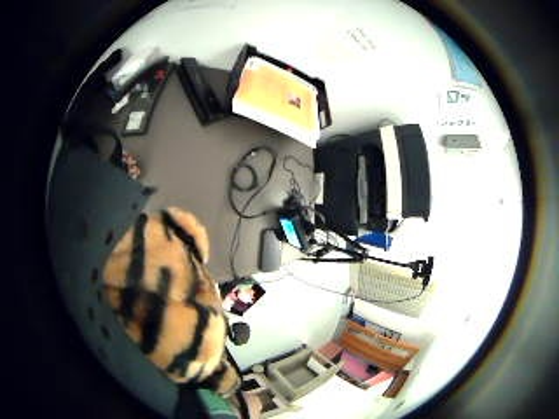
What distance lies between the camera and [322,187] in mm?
843

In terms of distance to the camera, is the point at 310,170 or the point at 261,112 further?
the point at 310,170

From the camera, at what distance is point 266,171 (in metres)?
0.431

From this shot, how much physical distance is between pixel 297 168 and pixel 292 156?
2.04 inches

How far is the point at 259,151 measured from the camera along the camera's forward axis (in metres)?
0.413

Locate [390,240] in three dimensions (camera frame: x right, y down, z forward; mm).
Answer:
(1388, 497, 1373)

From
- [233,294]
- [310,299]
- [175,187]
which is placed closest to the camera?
[175,187]

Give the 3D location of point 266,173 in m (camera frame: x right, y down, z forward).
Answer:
(-0.057, -0.094, 0.431)

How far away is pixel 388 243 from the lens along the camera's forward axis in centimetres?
137.1

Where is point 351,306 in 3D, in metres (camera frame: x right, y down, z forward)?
(1.599, 2.452, 2.320)

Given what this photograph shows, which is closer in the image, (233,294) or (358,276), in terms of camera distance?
(233,294)

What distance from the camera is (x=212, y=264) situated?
33.1cm

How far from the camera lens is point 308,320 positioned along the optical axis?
1615 millimetres

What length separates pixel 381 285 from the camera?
5.572 ft

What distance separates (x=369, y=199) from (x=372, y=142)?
36.6 centimetres

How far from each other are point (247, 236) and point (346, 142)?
826 millimetres

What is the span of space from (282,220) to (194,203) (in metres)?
0.263

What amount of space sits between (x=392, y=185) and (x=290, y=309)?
71.00 inches

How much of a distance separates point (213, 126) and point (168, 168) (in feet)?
0.577

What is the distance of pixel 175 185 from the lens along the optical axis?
0.277m

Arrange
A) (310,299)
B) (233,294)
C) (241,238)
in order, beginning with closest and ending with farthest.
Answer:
(241,238), (233,294), (310,299)

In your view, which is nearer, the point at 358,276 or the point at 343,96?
the point at 343,96

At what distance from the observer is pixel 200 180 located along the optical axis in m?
0.314
